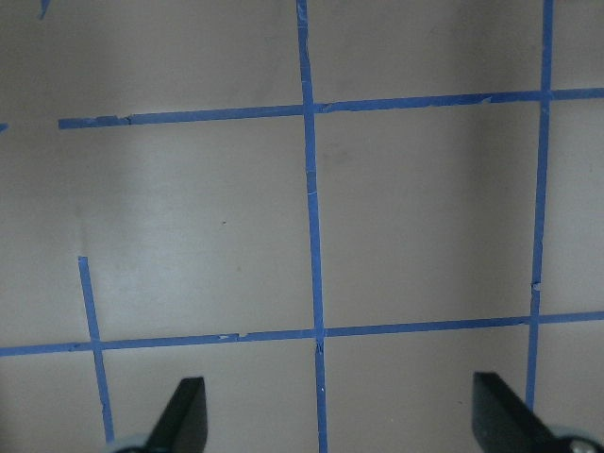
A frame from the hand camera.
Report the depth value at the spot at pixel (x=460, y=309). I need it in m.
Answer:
0.483 metres from the camera.
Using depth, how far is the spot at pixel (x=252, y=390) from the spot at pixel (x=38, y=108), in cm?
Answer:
I get 37.3 centimetres.
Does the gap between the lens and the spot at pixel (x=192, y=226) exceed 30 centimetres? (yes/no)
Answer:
Yes
